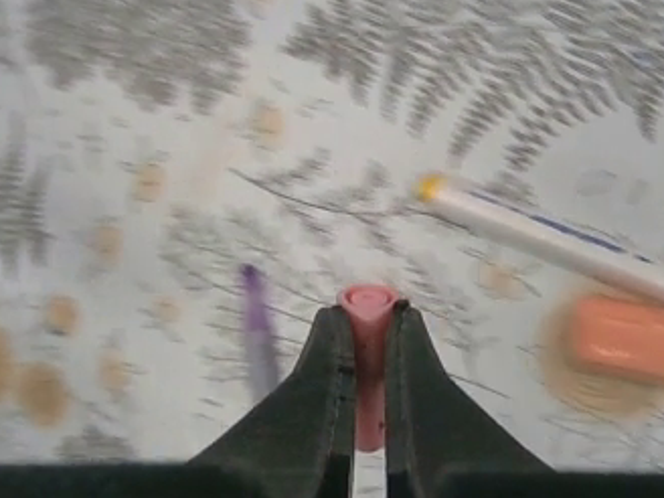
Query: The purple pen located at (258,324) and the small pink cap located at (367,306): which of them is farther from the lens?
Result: Probably the purple pen.
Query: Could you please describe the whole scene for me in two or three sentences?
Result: A gripper with dark fingers holds a pink, roughly cylindrical object above a pale surface printed with grey fern-like leaves and tan spots. A slim purple-tipped item lies to the left, while a white stick-shaped item with a yellow end and a blue line along it lies to the right. An orange block with rounded corners is at the right edge, and the picture is rather blurry.
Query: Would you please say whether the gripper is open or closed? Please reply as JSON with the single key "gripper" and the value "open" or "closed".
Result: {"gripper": "closed"}
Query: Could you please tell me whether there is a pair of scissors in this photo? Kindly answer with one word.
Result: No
